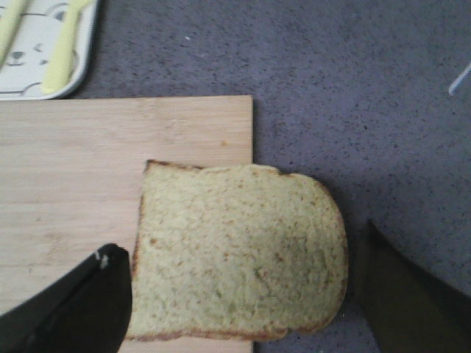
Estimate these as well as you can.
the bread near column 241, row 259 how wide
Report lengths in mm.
144 millimeters
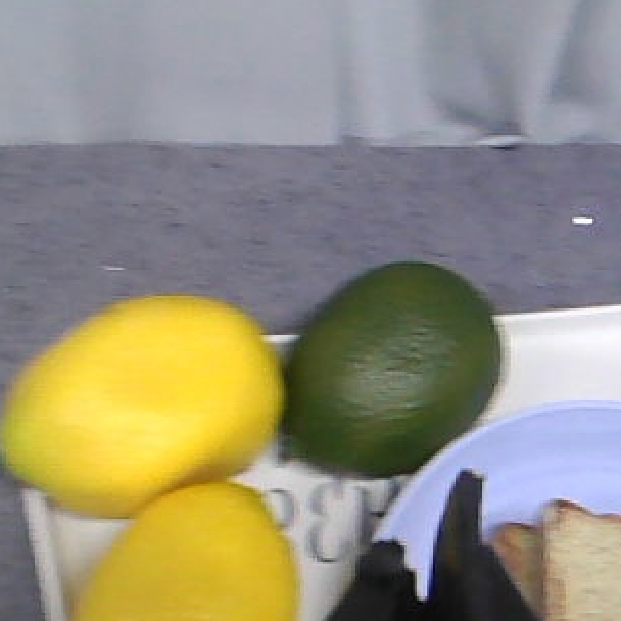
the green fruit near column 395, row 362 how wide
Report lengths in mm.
72 millimeters
